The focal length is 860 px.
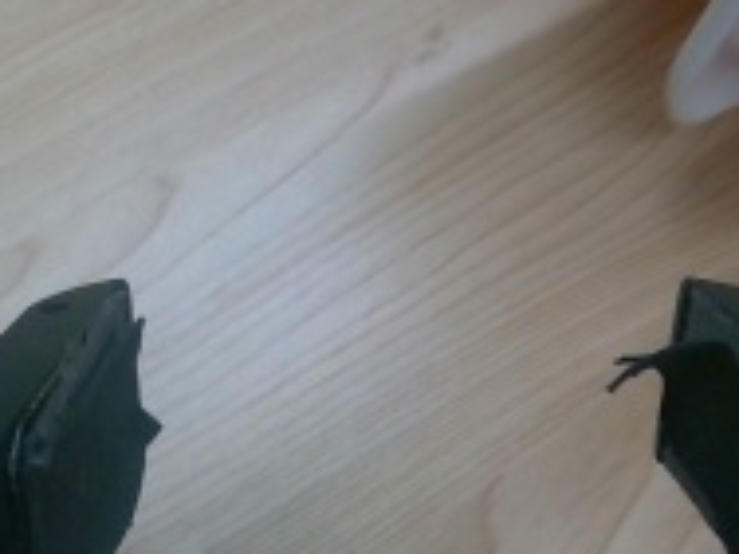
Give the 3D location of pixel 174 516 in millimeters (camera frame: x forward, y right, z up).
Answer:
(157, -37, -45)

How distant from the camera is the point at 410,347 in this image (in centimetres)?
18.2

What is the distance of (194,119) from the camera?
0.202m

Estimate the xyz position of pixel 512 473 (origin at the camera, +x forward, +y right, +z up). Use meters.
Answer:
(0.172, 0.029, -0.040)

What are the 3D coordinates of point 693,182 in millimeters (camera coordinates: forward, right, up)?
(216, 80, 23)

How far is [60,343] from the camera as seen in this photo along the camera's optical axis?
0.088 m

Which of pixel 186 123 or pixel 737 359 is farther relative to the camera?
pixel 186 123

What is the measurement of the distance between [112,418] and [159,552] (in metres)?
0.071

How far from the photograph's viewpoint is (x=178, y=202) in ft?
0.625

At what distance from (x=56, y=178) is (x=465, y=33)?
0.109 meters

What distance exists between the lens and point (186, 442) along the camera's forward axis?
16.5 cm

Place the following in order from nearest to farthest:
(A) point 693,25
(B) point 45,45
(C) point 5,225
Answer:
(C) point 5,225 → (B) point 45,45 → (A) point 693,25

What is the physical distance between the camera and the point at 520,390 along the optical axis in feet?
0.594

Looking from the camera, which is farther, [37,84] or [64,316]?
[37,84]

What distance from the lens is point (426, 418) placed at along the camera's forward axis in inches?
6.88

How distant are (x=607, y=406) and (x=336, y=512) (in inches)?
2.49

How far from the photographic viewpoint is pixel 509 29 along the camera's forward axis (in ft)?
0.757

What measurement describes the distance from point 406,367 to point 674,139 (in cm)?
9.7

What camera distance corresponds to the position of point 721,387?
0.096 metres

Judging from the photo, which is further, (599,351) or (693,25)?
(693,25)

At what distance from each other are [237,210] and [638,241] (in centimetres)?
9.4

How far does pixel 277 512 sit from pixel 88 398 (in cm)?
8.2

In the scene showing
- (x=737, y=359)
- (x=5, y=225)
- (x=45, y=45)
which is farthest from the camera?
(x=45, y=45)
